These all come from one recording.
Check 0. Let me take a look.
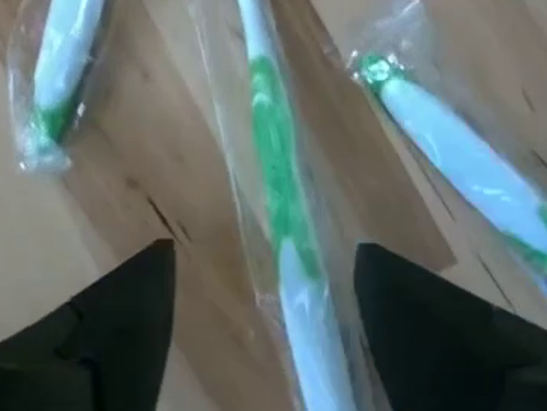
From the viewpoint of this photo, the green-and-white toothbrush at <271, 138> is 13.4 centimeters away.
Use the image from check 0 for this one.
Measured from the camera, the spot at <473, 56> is 15.0 centimeters away.
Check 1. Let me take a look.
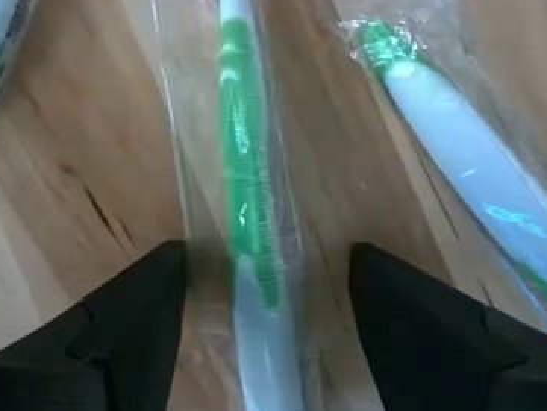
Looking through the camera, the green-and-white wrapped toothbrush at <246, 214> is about 10.3 centimeters away.
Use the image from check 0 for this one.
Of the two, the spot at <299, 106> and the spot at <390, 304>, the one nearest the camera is the spot at <390, 304>.
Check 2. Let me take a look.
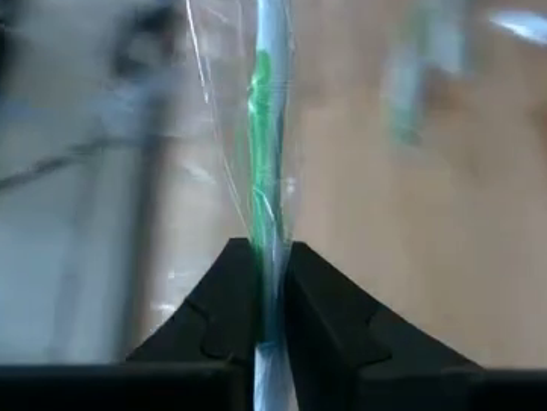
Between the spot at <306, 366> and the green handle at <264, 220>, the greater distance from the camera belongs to the green handle at <264, 220>.
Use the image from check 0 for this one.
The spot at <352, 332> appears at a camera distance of 13.6 centimeters.
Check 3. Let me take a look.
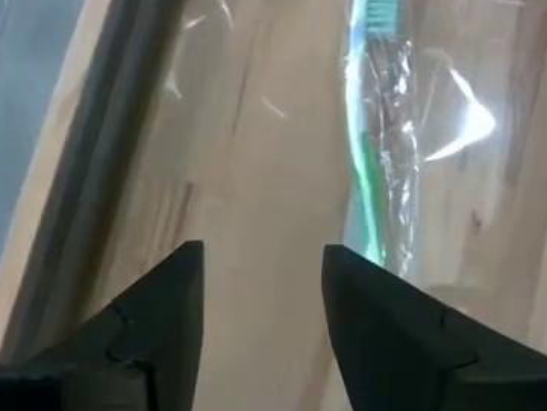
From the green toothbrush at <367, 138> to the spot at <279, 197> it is 4.0 centimeters.
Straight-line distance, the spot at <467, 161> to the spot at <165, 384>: 15.0 centimeters.
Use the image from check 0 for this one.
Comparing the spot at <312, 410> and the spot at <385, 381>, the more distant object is the spot at <312, 410>.
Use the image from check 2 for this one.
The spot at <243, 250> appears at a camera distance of 9.9 centimeters.
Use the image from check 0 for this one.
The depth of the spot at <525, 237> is 14.1 centimeters.
